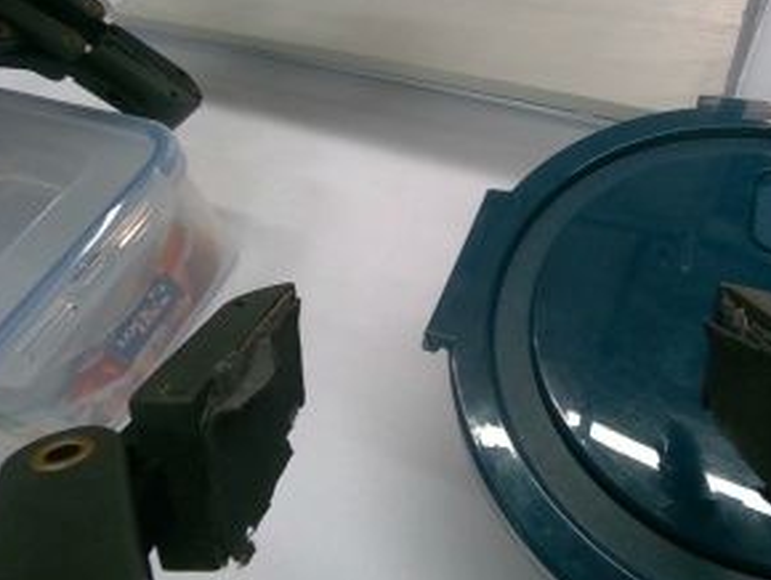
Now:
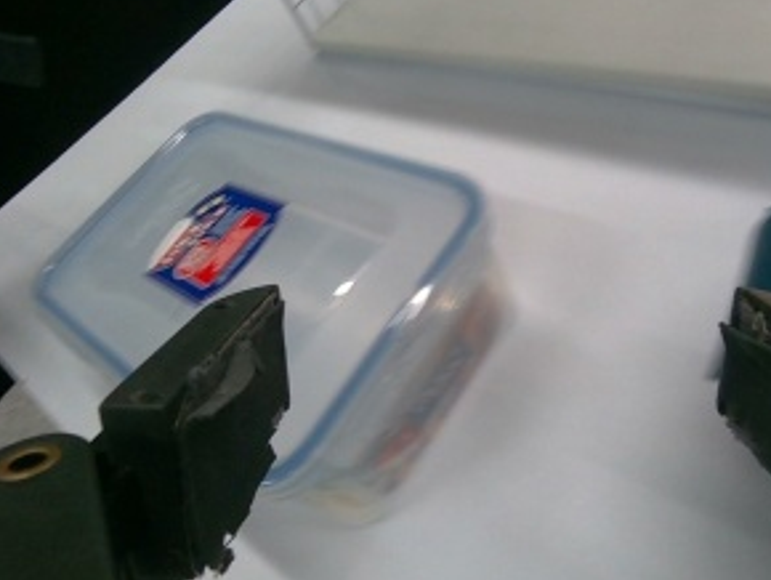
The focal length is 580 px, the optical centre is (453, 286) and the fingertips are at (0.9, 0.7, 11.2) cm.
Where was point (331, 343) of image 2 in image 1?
[2, 278]
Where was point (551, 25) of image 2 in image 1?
[350, 16]
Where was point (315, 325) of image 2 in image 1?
out of view
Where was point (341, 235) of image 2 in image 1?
[21, 186]
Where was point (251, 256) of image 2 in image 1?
out of view
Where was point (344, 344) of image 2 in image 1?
[15, 279]
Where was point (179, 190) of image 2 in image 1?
out of view
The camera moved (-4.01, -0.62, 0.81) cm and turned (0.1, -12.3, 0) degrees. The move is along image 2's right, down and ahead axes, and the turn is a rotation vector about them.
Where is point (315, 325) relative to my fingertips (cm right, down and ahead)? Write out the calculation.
Same point in image 1: out of view, so can't triangulate
Depth by eye ~ 18.8 cm
Right of the camera = (x - centre x) * depth / focal length = (315 - 453) * 18.8 / 580 = -4.5 cm
Down from the camera = (y - centre y) * depth / focal length = (325 - 286) * 18.8 / 580 = 1.3 cm
Offset = (right, down, depth) - fingertips = (-4.5, 1.3, 18.8) - (0.9, 0.7, 11.2) = (-5.4, 0.6, 7.6) cm
If I closed now, would that point be between the fingertips? no
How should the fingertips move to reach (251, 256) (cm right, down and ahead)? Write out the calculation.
Same point in image 1: out of view, so can't triangulate
Depth by eye ~ 21.7 cm
Right of the camera = (x - centre x) * depth / focal length = (251 - 453) * 21.7 / 580 = -7.6 cm
Down from the camera = (y - centre y) * depth / focal length = (256 - 286) * 21.7 / 580 = -1.1 cm
Offset = (right, down, depth) - fingertips = (-7.6, -1.1, 21.7) - (0.9, 0.7, 11.2) = (-8.5, -1.8, 10.5) cm
If I closed now, would that point be between the fingertips? no
